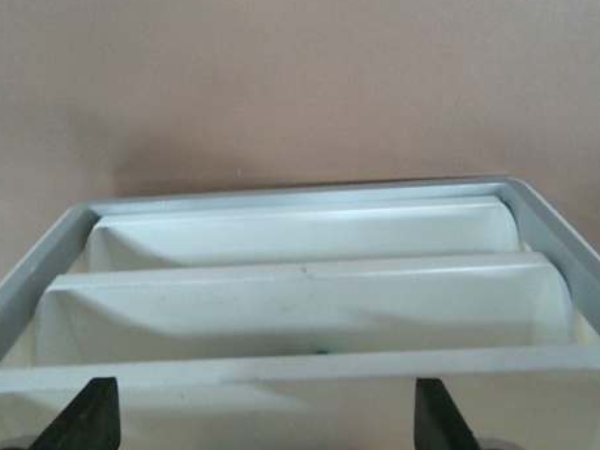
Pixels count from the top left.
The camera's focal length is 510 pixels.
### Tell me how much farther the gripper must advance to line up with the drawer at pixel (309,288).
8.7 centimetres

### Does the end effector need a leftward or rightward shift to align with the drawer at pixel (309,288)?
right

